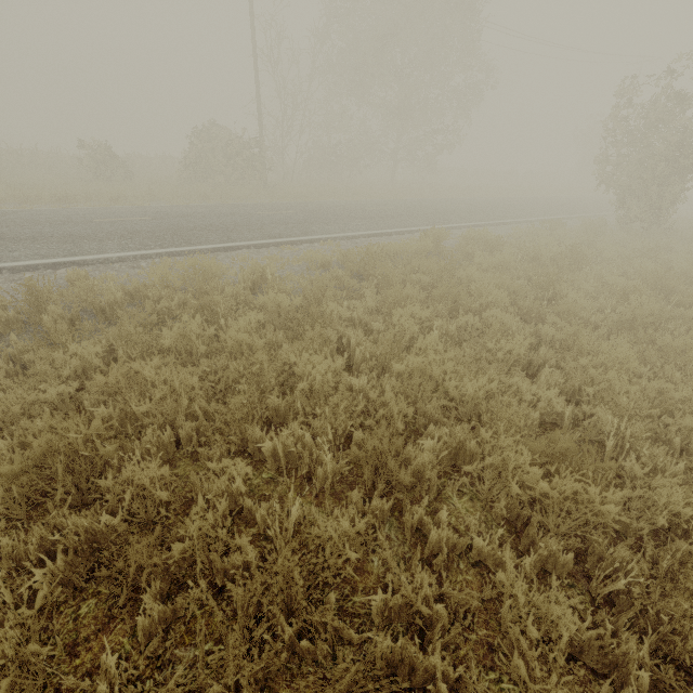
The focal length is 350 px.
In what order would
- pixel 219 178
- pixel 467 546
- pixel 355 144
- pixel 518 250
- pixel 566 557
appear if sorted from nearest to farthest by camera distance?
pixel 566 557
pixel 467 546
pixel 518 250
pixel 219 178
pixel 355 144

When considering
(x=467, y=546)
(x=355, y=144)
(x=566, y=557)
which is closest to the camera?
(x=566, y=557)

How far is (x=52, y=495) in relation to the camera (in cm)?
289

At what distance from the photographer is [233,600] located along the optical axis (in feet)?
7.54

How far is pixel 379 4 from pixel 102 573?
29513mm

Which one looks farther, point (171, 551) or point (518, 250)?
point (518, 250)

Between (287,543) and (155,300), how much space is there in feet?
14.7

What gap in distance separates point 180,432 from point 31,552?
1.27 m

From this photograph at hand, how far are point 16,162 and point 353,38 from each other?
21898 millimetres

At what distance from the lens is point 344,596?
2354 millimetres

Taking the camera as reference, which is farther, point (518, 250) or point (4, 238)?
point (518, 250)

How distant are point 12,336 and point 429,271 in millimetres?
6871

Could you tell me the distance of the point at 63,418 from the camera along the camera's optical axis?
3430 millimetres

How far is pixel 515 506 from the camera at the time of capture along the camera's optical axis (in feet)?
9.32

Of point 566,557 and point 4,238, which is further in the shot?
point 4,238

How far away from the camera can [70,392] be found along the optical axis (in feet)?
13.0

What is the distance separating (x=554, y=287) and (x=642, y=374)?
2.91 meters

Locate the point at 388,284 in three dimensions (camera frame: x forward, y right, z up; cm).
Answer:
(698, 84, 125)

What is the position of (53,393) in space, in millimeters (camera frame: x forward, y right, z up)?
(3543, -2995, -482)

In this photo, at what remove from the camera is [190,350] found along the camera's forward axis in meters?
4.40

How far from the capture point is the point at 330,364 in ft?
12.3

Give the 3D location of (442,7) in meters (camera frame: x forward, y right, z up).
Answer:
(21.52, 5.95, 21.08)
